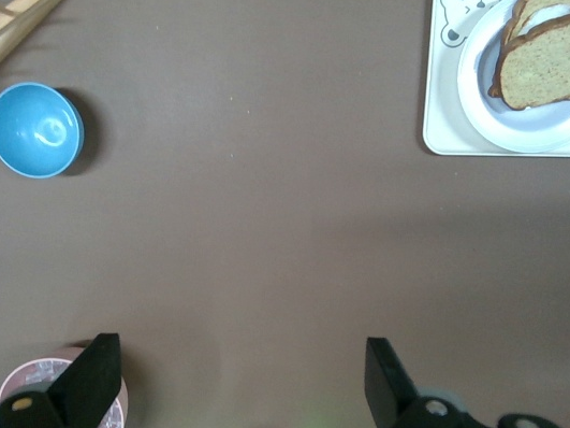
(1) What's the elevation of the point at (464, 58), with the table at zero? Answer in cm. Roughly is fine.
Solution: It's 0 centimeters up.
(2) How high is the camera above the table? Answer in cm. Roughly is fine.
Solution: The camera is at 64 centimeters.
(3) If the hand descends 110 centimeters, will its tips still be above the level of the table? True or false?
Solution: False.
